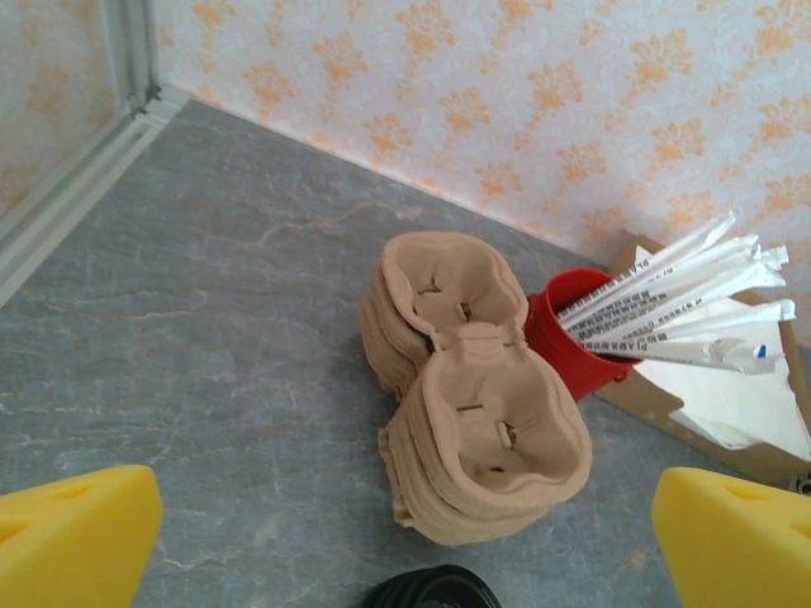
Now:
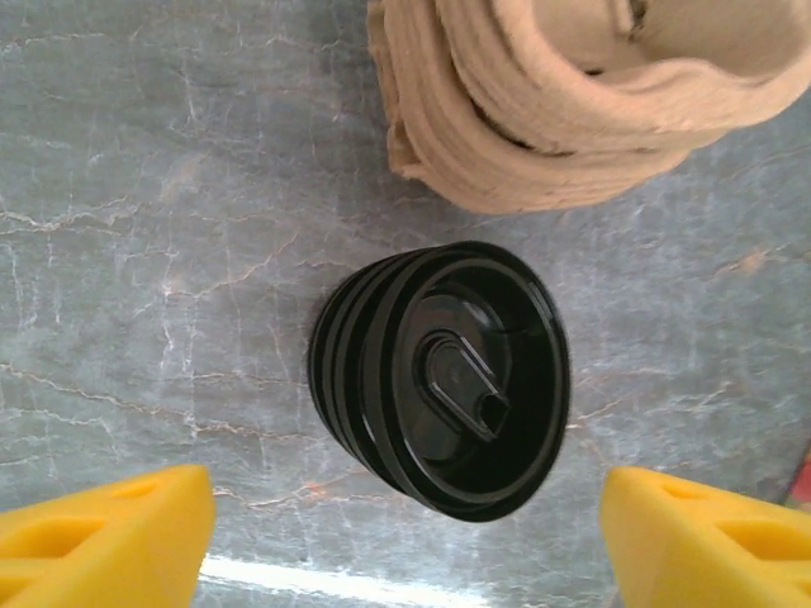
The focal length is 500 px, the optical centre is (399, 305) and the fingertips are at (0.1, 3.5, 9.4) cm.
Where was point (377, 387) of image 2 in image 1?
out of view
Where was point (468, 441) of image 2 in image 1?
out of view
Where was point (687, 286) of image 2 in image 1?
[596, 584]
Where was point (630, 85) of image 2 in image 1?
[505, 489]
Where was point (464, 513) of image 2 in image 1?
out of view
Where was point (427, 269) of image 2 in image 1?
[421, 585]
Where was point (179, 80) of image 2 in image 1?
[270, 470]
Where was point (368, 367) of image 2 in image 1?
out of view
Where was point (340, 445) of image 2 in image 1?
out of view
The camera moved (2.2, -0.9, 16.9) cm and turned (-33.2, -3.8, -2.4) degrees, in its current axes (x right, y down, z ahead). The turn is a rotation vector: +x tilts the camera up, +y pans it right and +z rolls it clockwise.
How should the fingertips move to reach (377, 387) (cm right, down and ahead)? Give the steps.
Same point in image 1: out of view, so can't triangulate
Depth by eye: about 15.5 cm
Right of the camera = (x - centre x) * depth / focal length = (377 - 399) * 15.5 / 500 = -0.7 cm
Down from the camera = (y - centre y) * depth / focal length = (387 - 305) * 15.5 / 500 = 2.5 cm
Offset = (right, down, depth) - fingertips = (-0.7, 2.5, 15.5) - (0.1, 3.5, 9.4) = (-0.8, -1.0, 6.1) cm
Is that point where the fingertips would close? no
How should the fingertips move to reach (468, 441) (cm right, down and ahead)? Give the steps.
Same point in image 1: out of view, so can't triangulate
Depth by eye: about 18.3 cm
Right of the camera = (x - centre x) * depth / focal length = (468 - 399) * 18.3 / 500 = 2.5 cm
Down from the camera = (y - centre y) * depth / focal length = (441 - 305) * 18.3 / 500 = 5.0 cm
Offset = (right, down, depth) - fingertips = (2.5, 5.0, 18.3) - (0.1, 3.5, 9.4) = (2.4, 1.5, 8.9) cm
Is that point where the fingertips would close? no
